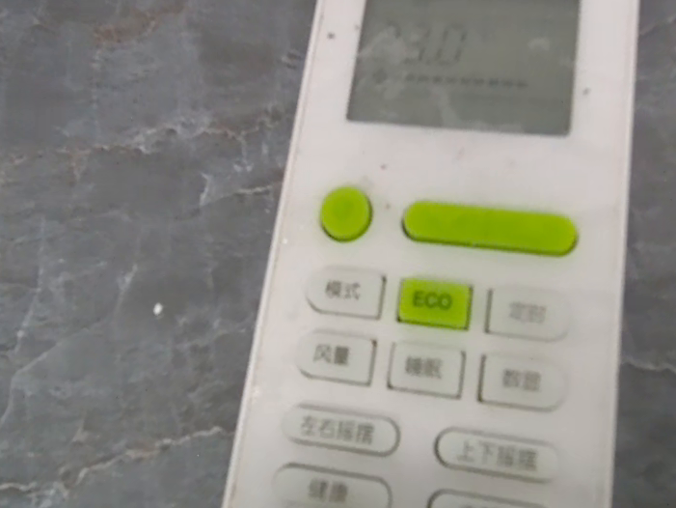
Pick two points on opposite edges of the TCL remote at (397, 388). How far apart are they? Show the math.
Physical size ≈ 5.4 cm
Opposite edges: (247, 380), (615, 402)
Size in pixels = sqrt((615 - 247)^2 + (402 - 380)^2) = 369 px
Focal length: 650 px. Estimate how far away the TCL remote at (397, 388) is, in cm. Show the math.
Distance from the camera = focal length * physical size / size in pixels = 650 * 5.4 / 369 = 9.5 cm
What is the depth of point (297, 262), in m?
0.103
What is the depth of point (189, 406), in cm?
11.7
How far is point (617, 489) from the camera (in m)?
0.103
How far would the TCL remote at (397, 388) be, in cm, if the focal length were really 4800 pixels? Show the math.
Distance from the camera = focal length * physical size / size in pixels = 4800 * 5.4 / 369 = 70.2 cm
